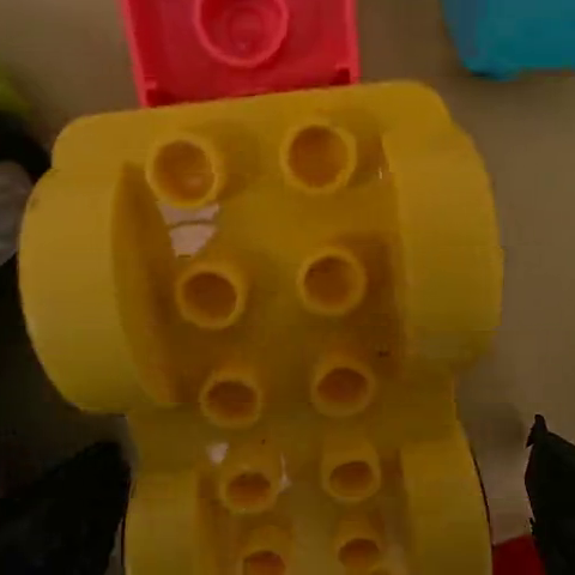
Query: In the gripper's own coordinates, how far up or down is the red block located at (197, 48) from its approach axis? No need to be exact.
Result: up by 0.07 metres
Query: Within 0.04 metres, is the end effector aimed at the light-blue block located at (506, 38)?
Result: no
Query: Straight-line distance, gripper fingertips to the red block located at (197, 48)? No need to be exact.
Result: about 0.08 metres
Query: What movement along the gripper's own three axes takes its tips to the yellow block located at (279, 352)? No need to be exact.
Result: left by 0.01 metres, then up by 0.04 metres, then back by 0.02 metres
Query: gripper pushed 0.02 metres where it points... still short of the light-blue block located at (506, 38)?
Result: no
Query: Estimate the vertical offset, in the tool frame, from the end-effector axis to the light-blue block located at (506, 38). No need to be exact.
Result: up by 0.08 metres
